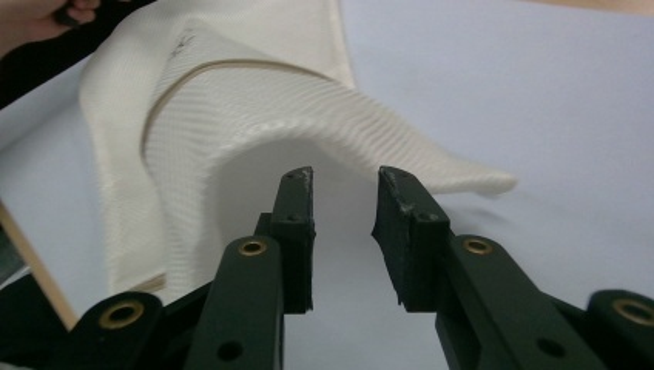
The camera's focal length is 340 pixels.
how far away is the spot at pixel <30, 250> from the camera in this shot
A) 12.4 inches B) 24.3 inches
A) 12.4 inches

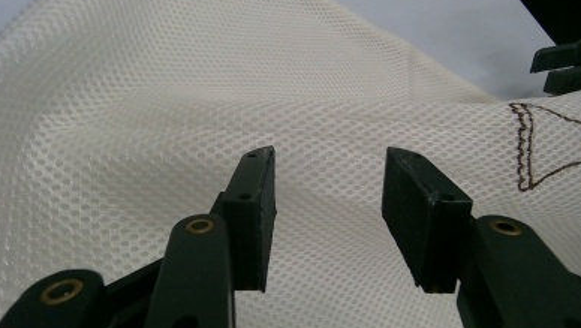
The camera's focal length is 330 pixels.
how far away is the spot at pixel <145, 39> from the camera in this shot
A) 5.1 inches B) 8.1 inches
B) 8.1 inches

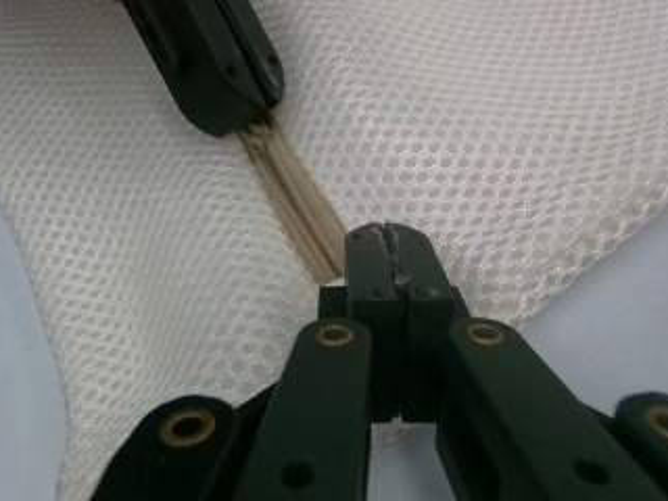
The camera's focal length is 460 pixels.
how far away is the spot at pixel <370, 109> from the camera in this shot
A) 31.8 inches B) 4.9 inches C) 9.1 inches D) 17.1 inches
B) 4.9 inches

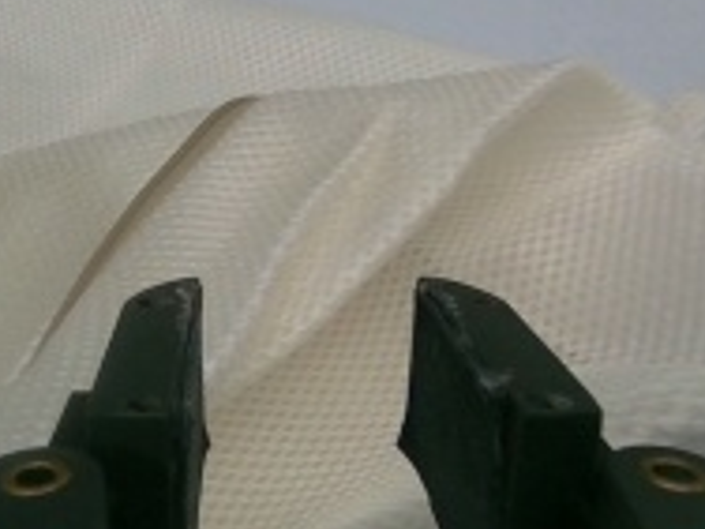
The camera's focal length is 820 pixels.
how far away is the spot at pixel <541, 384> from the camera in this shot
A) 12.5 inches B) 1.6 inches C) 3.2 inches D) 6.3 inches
C) 3.2 inches

